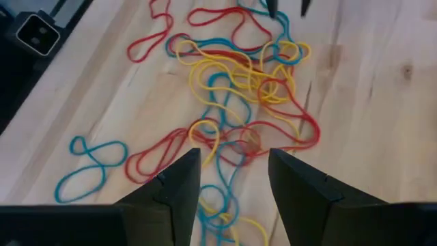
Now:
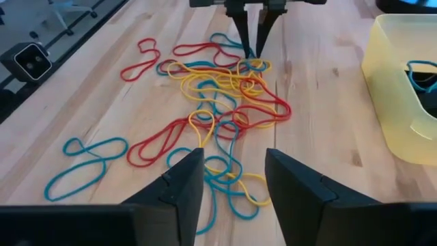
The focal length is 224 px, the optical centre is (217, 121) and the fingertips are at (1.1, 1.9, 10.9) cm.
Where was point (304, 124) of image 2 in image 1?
[333, 155]
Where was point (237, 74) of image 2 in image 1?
[260, 66]
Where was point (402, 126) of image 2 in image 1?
out of view
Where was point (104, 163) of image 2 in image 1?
[104, 171]
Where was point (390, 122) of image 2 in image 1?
out of view
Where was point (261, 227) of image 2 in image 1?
out of view
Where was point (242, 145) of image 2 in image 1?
[246, 176]
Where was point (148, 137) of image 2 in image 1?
[147, 146]
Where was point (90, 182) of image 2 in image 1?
[91, 190]
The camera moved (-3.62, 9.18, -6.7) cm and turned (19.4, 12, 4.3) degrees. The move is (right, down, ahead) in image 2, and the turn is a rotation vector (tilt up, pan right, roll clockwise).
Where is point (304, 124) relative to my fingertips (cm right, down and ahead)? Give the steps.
In image 1: (333, 155)
Lens distortion: small
With the camera's turn undone = (333, 155) rotated by (-19.4, -12, -4.3) degrees = (292, 226)
Disparity in y = 226 - 124 = 102 px
Pixels from centre = 226 - 121 = 105 px
Depth = (focal length * move down - pixels from centre * move ahead) / disparity = (224 * 9.18 - 105 * (-6.7)) / 102 = (2056.32 - (-703.5)) / 102 = 2759.82 / 102 = 27.1 cm
Right of the camera = (x - centre x) * depth / focal length = (304 - 217) * 27.1 / 224 = 10.5 cm
Down from the camera = (y - centre y) * depth / focal length = (124 - 121) * 27.1 / 224 = 0.4 cm
Offset = (right, down, depth) - fingertips = (10.5, 0.4, 27.1) - (1.1, 1.9, 10.9) = (9.4, -1.5, 16.2) cm
Between the fingers? no
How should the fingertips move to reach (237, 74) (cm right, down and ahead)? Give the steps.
In image 1: (260, 66)
Lens distortion: small
With the camera's turn undone = (260, 66) rotated by (-19.4, -12, -4.3) degrees = (210, 142)
Disparity in y = 142 - 74 = 68 px
Pixels from centre = 142 - 121 = 21 px
Depth = (focal length * move down - pixels from centre * move ahead) / disparity = (224 * 9.18 - 21 * (-6.7)) / 68 = (2056.32 - (-140.7)) / 68 = 2197.02 / 68 = 32.3 cm
Right of the camera = (x - centre x) * depth / focal length = (237 - 217) * 32.3 / 224 = 2.9 cm
Down from the camera = (y - centre y) * depth / focal length = (74 - 121) * 32.3 / 224 = -6.8 cm
Offset = (right, down, depth) - fingertips = (2.9, -6.8, 32.3) - (1.1, 1.9, 10.9) = (1.8, -8.7, 21.4) cm
Between the fingers? no
